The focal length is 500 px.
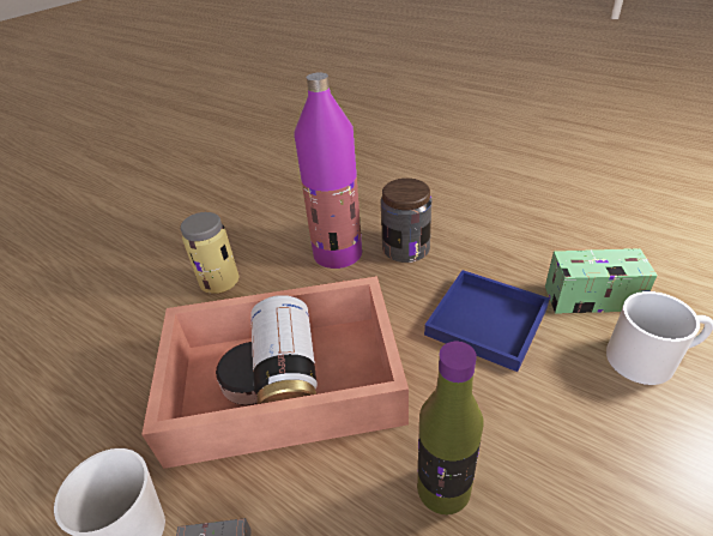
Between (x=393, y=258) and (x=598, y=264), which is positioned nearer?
(x=598, y=264)

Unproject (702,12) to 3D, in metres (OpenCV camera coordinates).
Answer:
(1.281, -0.944, 1.830)

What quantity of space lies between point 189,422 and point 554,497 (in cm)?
41.0

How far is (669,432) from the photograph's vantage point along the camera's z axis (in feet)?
1.93

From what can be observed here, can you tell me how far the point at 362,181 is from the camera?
3.514 feet

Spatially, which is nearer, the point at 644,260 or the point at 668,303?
the point at 668,303

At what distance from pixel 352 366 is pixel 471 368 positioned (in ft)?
1.02

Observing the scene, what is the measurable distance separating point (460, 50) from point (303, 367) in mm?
1438

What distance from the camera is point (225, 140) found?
1.26m

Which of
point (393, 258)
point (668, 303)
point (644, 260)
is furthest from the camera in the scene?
point (393, 258)

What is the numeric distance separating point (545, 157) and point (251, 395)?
0.83 m

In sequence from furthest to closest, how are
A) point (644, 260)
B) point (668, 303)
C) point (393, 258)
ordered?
point (393, 258) → point (644, 260) → point (668, 303)

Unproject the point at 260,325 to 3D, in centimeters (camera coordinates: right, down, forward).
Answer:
(-11.9, 7.1, 61.9)

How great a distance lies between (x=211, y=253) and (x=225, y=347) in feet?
0.48

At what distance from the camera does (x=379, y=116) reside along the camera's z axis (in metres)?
1.32

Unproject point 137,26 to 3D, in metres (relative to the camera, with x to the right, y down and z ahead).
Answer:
(-0.942, -1.035, 2.165)

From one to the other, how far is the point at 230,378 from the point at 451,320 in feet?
1.07

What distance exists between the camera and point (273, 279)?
0.85 m

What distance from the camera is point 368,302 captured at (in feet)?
2.41

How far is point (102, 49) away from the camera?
6.359 feet

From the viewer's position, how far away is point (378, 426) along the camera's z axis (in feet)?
2.00

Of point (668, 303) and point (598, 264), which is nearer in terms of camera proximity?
point (668, 303)

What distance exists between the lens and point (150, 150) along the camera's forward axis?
49.23 inches
